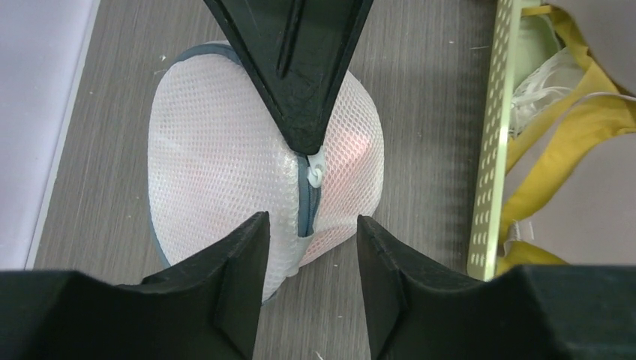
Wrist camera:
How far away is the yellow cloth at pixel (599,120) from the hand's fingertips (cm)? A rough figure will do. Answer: roughly 23 centimetres
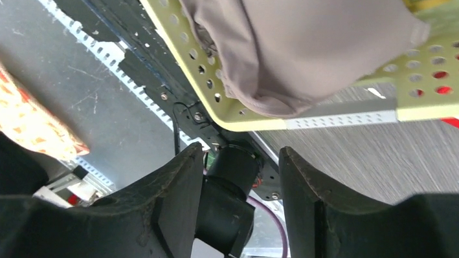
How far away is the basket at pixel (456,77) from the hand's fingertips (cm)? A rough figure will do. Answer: roughly 15 centimetres
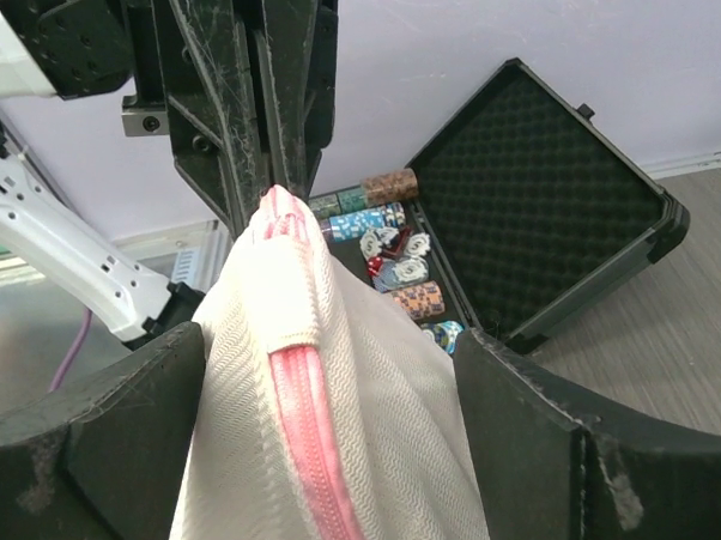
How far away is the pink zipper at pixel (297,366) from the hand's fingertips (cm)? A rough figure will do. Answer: roughly 5 centimetres
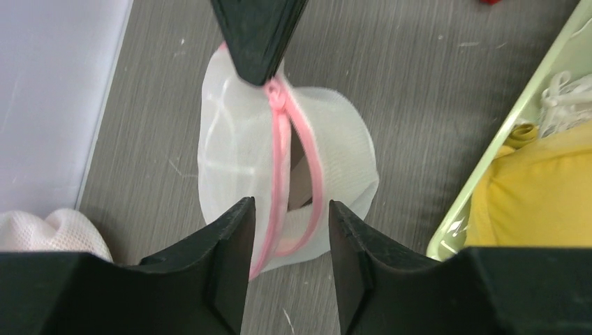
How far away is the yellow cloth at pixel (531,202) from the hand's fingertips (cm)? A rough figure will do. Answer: roughly 18 centimetres
